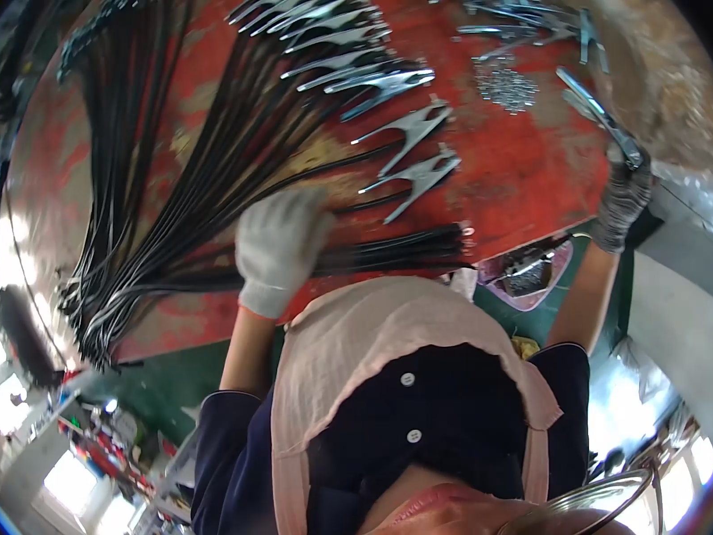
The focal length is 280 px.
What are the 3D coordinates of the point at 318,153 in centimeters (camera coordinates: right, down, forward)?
(-5.2, -15.8, 35.6)

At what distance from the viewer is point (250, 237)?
0.29 metres

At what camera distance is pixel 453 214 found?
1.219 feet

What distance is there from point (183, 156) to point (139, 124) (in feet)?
0.51

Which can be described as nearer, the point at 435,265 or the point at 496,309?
the point at 435,265

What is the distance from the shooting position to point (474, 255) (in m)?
0.38

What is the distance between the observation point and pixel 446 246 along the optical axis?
0.37 metres

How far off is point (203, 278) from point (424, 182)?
0.41 metres

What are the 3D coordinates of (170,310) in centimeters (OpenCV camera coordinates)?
(-40.0, 9.5, 48.8)

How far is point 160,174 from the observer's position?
0.39m

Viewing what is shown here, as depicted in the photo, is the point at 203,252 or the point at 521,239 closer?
the point at 521,239

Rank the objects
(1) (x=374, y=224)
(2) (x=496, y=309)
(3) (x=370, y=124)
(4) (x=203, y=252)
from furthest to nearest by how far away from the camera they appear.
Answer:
(2) (x=496, y=309)
(4) (x=203, y=252)
(1) (x=374, y=224)
(3) (x=370, y=124)

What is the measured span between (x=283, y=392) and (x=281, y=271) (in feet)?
0.43

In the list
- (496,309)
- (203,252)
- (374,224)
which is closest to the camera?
(374,224)

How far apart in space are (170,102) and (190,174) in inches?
6.02

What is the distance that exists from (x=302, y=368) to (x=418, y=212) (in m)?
0.26

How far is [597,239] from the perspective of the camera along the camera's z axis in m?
0.25

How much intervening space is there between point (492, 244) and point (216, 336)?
539 mm

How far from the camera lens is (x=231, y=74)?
30.9 centimetres

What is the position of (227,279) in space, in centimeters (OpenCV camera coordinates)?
(-22.8, 2.1, 44.7)

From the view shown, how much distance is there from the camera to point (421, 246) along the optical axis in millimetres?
370

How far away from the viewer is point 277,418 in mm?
178
